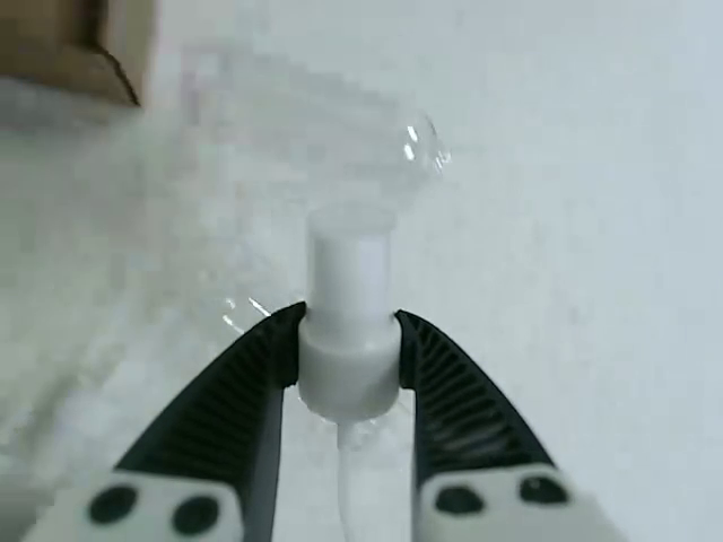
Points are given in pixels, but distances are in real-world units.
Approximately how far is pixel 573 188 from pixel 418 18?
0.130m

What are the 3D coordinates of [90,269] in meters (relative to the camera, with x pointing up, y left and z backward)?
(0.001, 0.125, -0.229)

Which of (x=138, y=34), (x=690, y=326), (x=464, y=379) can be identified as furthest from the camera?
(x=690, y=326)

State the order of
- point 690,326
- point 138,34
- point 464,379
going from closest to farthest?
1. point 464,379
2. point 138,34
3. point 690,326

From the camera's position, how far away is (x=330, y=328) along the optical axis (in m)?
0.116

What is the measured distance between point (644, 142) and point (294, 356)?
285 mm

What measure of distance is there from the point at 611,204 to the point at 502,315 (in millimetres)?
100

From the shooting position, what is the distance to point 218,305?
0.241 meters

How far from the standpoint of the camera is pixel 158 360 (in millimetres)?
238

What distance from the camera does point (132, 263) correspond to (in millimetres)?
234

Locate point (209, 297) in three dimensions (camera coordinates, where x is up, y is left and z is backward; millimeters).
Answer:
(-12, 76, -241)

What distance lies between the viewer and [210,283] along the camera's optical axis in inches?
9.49

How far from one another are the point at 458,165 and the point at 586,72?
0.107 m

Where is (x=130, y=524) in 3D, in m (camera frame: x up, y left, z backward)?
(-0.034, 0.033, -0.069)

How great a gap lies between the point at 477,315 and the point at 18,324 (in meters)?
0.213

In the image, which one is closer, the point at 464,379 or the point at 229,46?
the point at 464,379

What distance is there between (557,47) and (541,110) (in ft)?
0.137

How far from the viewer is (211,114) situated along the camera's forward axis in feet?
0.810

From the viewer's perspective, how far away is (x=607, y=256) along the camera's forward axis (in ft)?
0.965

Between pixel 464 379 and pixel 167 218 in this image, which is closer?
pixel 464 379

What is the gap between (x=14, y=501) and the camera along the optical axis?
0.718 feet

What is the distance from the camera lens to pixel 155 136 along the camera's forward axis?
0.239 meters

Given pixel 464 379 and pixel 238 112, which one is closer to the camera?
pixel 464 379
